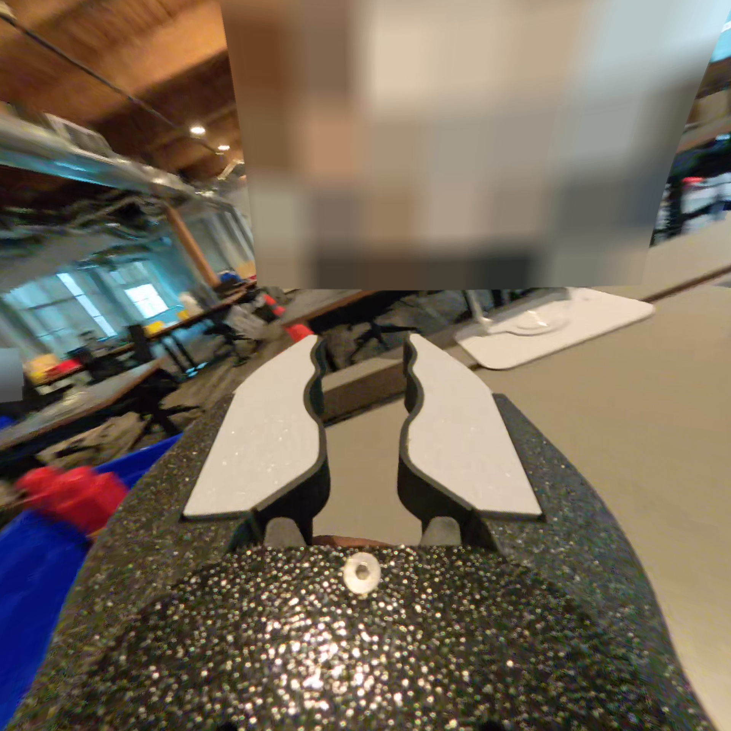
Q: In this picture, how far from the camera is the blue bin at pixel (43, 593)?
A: 31.5 centimeters
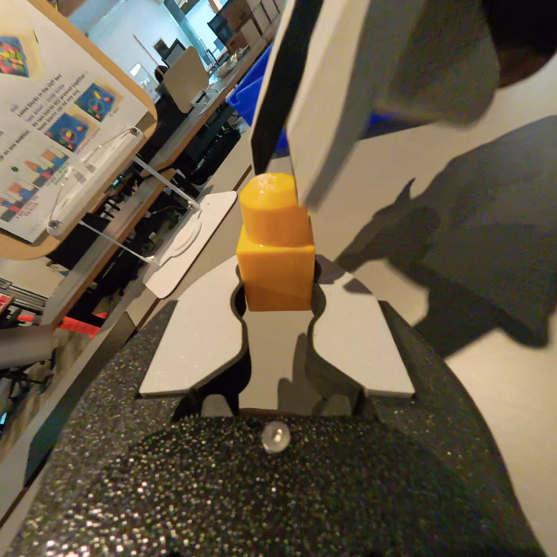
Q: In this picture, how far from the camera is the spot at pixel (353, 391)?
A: 6.4 centimeters
